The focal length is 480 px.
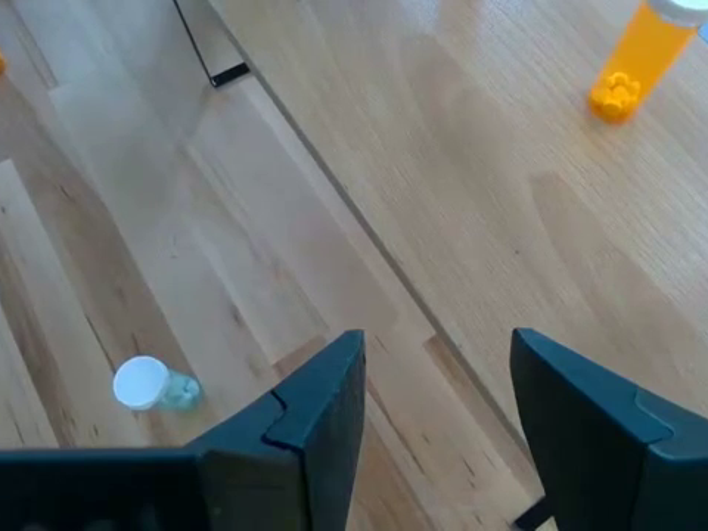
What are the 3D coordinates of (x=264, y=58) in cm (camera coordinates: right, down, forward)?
(-4.1, -9.7, 22.8)

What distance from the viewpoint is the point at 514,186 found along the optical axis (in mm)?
197

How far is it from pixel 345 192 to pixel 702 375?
0.155m

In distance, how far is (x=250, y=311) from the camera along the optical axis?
1.107ft

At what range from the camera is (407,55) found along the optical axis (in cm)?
22.5

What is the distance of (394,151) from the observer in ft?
0.677

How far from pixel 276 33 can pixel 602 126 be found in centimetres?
15.9

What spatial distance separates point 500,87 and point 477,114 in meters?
0.019

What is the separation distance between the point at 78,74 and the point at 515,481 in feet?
1.513

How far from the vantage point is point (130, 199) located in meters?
0.374

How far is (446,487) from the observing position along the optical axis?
0.290 m

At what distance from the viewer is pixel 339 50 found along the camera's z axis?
22.7cm

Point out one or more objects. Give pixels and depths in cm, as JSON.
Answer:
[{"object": "orange bottle", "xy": [637, 52], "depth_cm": 17.6}]

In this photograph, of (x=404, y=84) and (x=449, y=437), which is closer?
(x=404, y=84)

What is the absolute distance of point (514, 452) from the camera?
29.5 centimetres

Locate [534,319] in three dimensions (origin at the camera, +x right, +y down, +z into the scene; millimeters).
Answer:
(69, 21, 177)

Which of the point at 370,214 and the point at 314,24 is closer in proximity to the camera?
the point at 370,214

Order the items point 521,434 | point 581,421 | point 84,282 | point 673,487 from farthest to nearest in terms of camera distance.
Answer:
point 84,282
point 521,434
point 581,421
point 673,487
